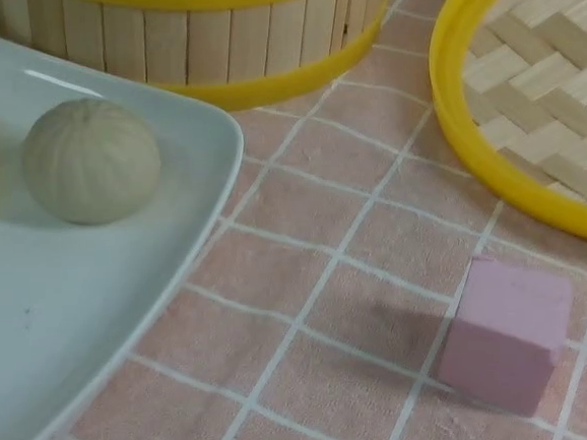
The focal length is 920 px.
(1) What's the grasp width for the pink cube located at (x=506, y=336) in cm? Tell me briefly.
Solution: Around 3.3 cm, I'd say.
(2) Report the depth value at the pink cube located at (x=506, y=336). I need it in cm. Tell me briefly.
Solution: Roughly 29.5 cm from the viewpoint.
(3) Give me a length estimate for the pink cube located at (x=506, y=336). I need it in cm. Answer in a sentence.
Solution: I'd guess 4.7 cm.
